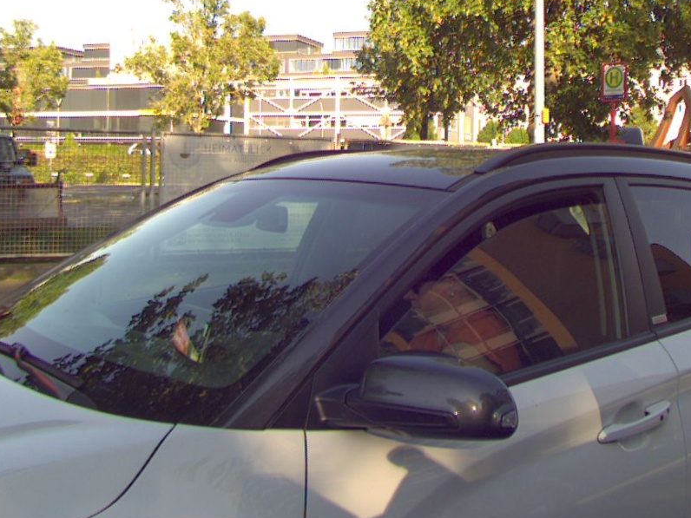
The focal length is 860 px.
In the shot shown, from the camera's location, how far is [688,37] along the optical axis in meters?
17.8

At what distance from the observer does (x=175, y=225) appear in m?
2.48

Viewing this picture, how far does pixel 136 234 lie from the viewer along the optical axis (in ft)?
8.65

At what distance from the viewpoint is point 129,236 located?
8.50ft

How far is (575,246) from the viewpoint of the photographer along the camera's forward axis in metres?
3.53

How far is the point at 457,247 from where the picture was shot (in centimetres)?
372

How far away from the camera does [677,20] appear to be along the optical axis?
57.1 ft

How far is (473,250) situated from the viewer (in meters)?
3.71
